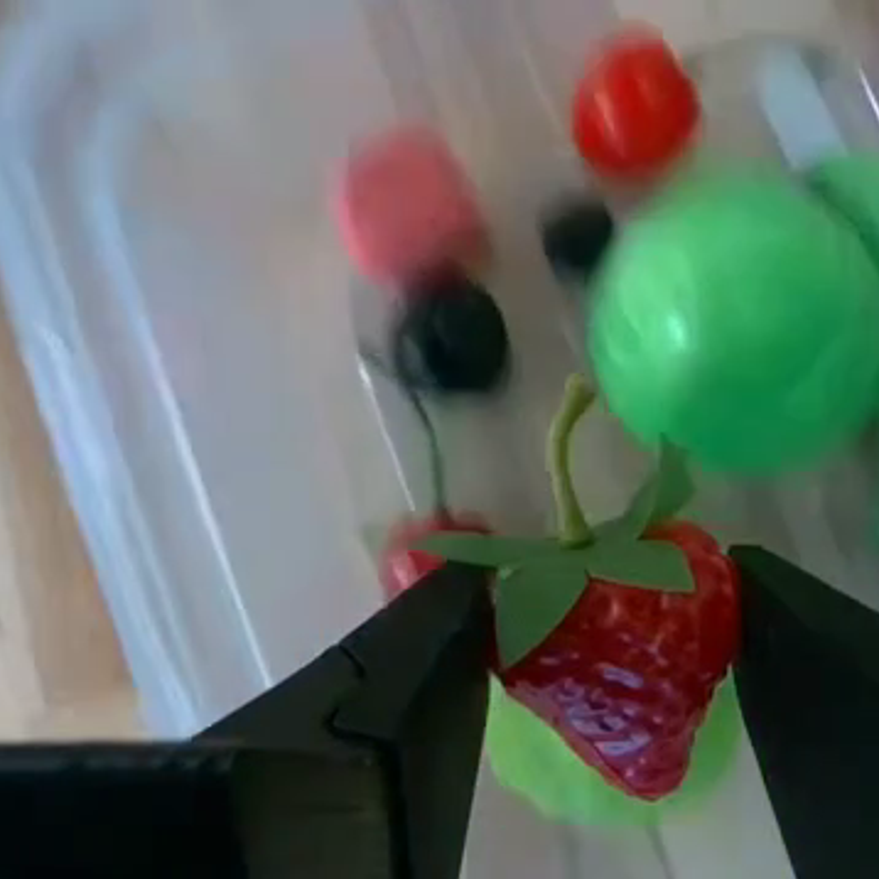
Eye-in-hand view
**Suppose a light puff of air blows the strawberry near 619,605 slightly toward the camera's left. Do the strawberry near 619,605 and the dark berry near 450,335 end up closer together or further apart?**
closer together

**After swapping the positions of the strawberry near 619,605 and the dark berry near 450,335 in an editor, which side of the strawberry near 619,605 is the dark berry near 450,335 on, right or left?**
right

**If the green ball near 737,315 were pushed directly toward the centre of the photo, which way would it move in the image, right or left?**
left

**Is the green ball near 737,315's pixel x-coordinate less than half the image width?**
no

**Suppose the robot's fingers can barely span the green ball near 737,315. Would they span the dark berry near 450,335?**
yes

